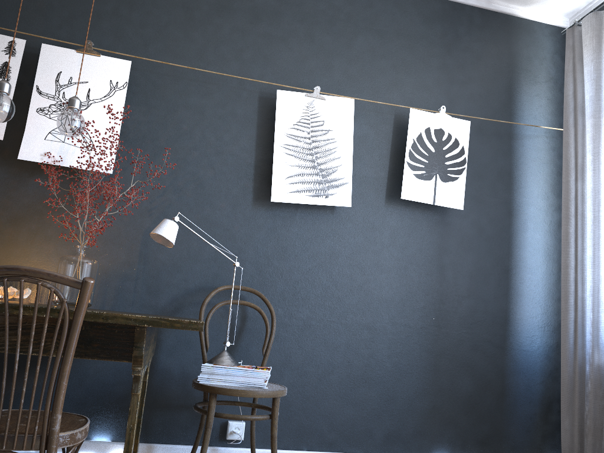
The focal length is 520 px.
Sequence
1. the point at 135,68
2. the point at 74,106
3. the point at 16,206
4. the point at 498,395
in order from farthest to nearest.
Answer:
the point at 498,395, the point at 135,68, the point at 16,206, the point at 74,106

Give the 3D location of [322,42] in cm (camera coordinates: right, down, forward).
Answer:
(13, -118, 321)

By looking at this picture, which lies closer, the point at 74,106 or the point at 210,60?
the point at 74,106

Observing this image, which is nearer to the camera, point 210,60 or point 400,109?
point 210,60

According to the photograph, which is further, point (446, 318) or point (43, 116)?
point (446, 318)

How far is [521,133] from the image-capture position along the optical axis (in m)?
3.43

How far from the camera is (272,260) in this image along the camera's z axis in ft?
9.66

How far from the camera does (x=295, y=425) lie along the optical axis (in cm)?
284

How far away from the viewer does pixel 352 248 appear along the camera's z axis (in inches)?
120

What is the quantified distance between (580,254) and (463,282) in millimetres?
673

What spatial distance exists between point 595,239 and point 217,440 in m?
2.34

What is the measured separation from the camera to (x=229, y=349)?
2822mm

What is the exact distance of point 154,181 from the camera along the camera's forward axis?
2866 millimetres

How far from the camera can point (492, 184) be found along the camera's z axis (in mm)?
3328

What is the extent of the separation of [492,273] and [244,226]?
1554mm

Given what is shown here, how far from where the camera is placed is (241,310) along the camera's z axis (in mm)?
2867

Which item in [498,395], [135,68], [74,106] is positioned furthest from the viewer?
[498,395]

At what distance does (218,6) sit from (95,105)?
3.14ft

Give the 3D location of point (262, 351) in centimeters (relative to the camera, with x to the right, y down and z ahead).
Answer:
(-20, 59, 267)

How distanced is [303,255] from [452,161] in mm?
1075

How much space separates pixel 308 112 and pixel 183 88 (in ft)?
2.39

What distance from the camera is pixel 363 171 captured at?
10.3 ft

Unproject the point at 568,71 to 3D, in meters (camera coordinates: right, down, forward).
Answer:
(1.68, -1.03, 3.30)
